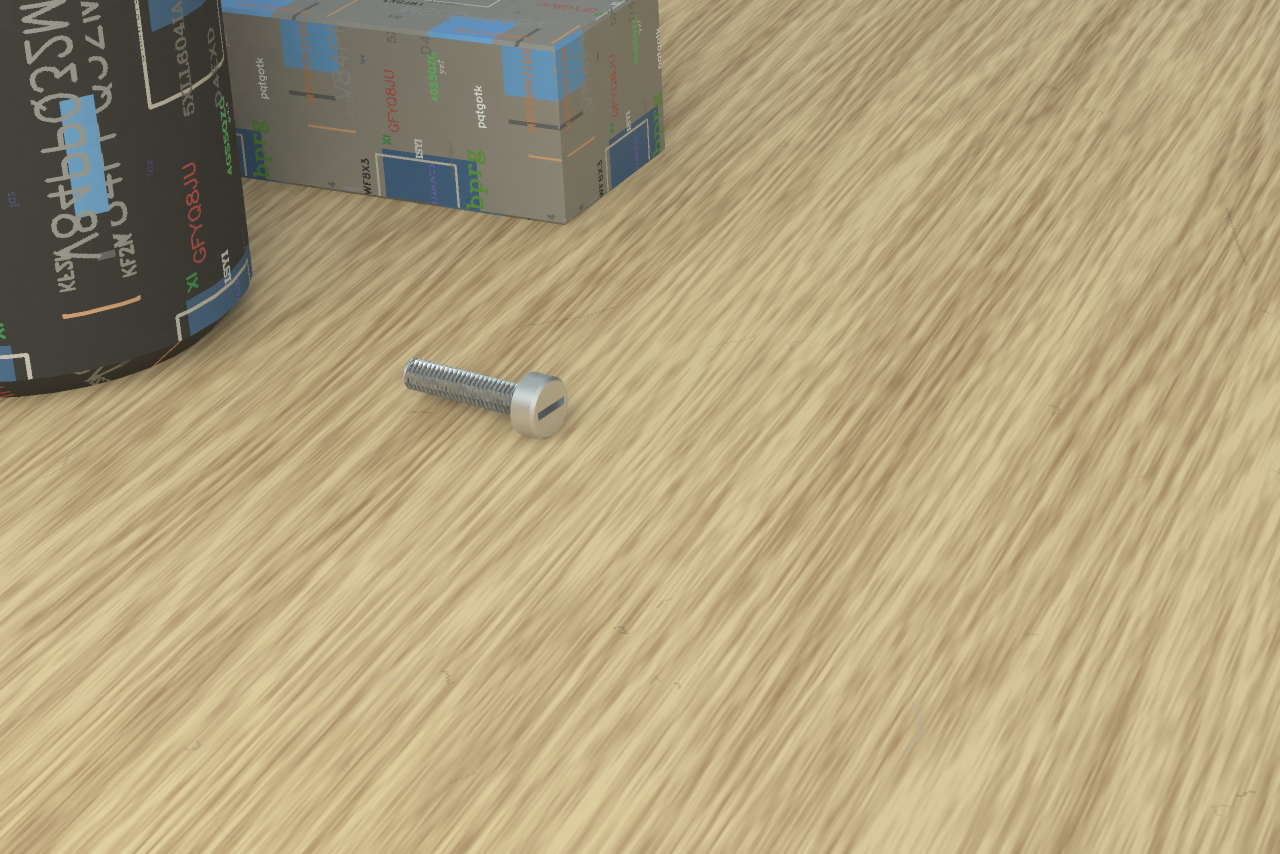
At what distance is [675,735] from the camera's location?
42.2cm

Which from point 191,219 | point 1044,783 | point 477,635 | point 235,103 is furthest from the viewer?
point 235,103

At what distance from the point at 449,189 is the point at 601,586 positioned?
0.168m

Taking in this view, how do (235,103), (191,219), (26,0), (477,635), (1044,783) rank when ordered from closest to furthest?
(1044,783)
(477,635)
(26,0)
(191,219)
(235,103)

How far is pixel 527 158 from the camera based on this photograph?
0.597 metres

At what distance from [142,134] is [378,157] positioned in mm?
98

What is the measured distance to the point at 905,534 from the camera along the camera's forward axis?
473mm

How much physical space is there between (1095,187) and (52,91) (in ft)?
0.724

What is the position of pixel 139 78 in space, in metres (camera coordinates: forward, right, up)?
(0.518, -0.090, 0.062)

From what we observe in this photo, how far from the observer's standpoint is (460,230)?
0.601 m

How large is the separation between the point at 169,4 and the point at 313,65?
0.305 feet

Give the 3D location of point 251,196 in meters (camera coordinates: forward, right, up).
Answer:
(0.624, -0.084, 0.050)

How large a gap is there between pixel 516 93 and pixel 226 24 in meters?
0.071

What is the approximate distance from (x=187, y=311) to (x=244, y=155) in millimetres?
96

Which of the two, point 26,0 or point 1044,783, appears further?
point 26,0

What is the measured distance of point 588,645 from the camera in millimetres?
446

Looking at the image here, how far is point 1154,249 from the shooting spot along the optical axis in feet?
1.884

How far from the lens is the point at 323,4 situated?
0.616 metres

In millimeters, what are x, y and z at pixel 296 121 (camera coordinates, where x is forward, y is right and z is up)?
(620, -74, 65)

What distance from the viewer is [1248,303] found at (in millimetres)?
549

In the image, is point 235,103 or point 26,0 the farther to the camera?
point 235,103

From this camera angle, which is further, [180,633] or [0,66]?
[0,66]

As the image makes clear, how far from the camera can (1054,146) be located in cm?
62.8
